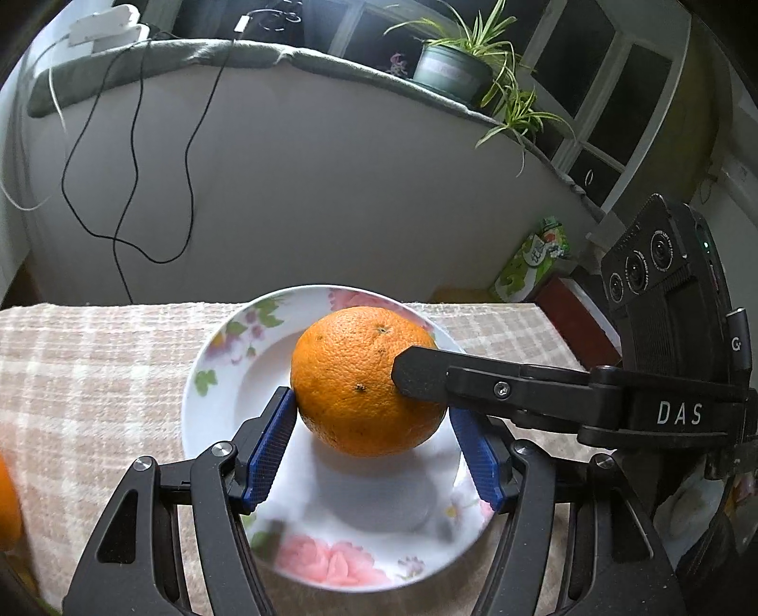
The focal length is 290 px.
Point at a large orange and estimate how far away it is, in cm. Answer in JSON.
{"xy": [351, 405], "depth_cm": 10.2}
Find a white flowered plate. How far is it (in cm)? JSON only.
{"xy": [343, 522], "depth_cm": 11.4}
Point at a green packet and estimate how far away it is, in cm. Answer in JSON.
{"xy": [543, 247], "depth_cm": 69.0}
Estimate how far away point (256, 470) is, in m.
0.069
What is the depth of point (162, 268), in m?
0.412
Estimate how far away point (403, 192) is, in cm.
50.3
